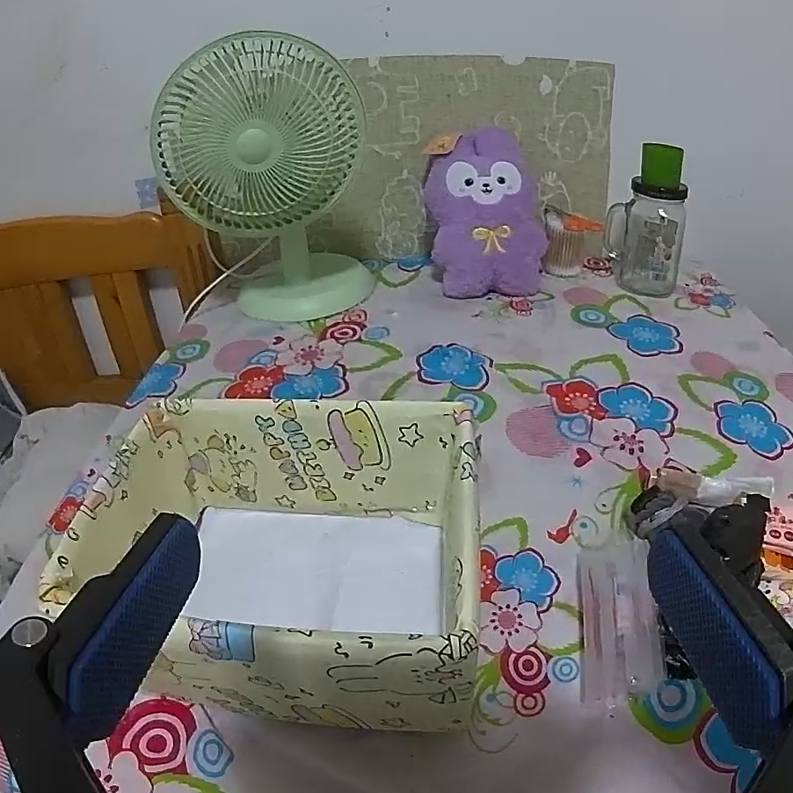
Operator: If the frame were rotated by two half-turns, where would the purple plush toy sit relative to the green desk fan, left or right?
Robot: right
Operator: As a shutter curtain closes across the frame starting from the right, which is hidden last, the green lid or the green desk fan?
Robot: the green desk fan
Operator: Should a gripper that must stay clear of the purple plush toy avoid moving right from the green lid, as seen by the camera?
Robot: no
